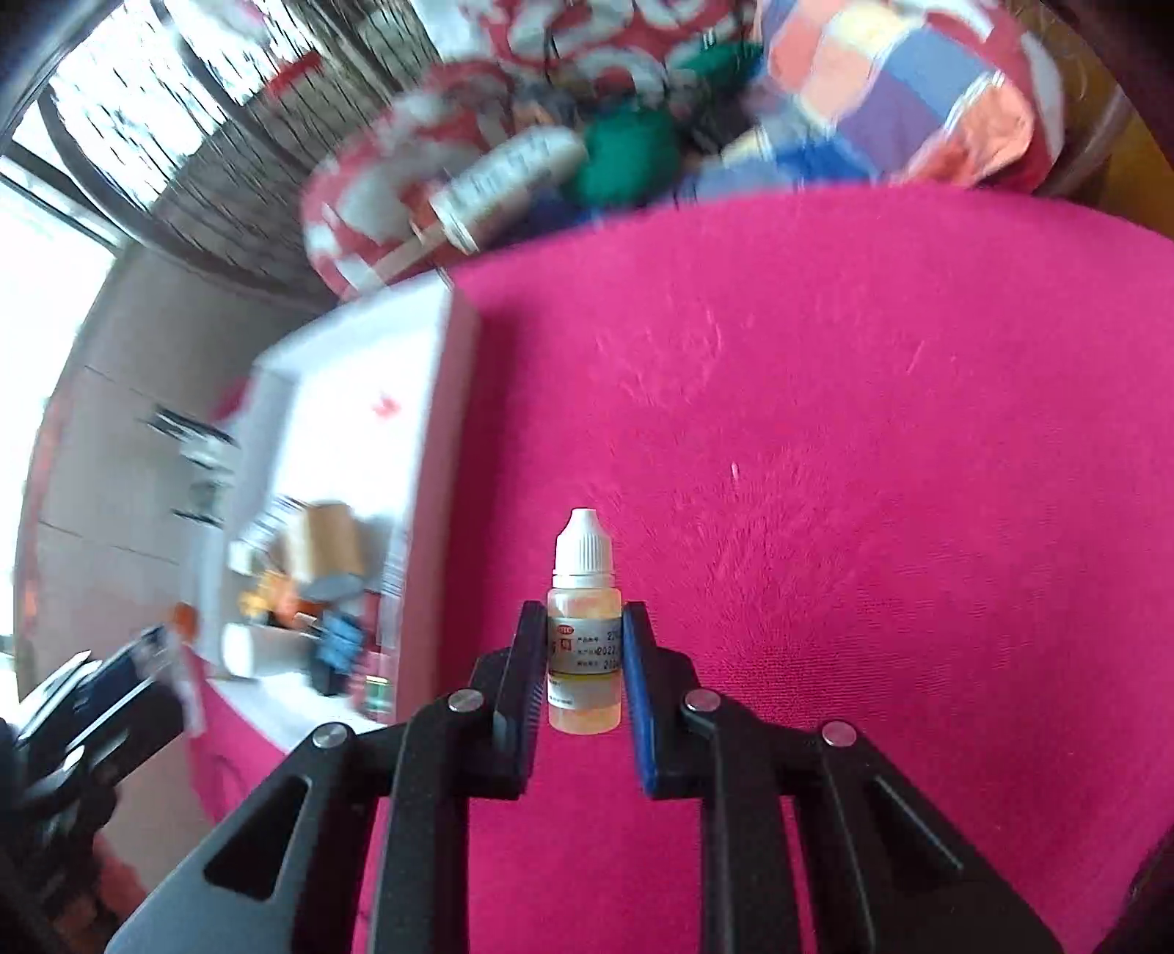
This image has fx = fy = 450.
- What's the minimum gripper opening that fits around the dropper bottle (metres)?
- around 0.018 metres
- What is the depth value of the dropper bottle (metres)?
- around 0.110 metres
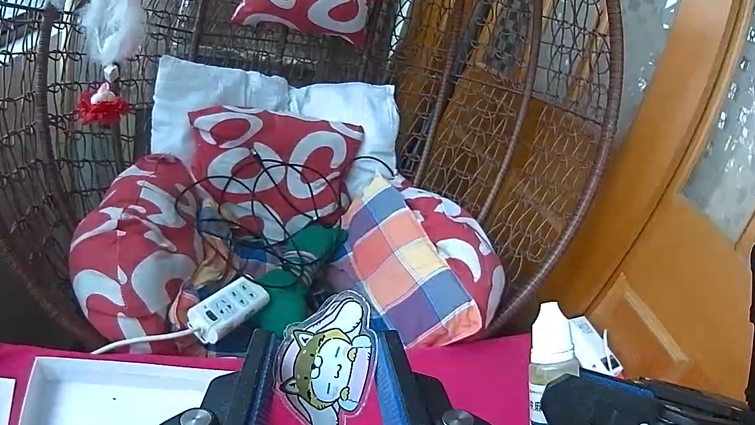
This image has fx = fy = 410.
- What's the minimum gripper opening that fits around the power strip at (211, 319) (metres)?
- around 0.058 metres
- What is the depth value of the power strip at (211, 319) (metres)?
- around 0.524 metres
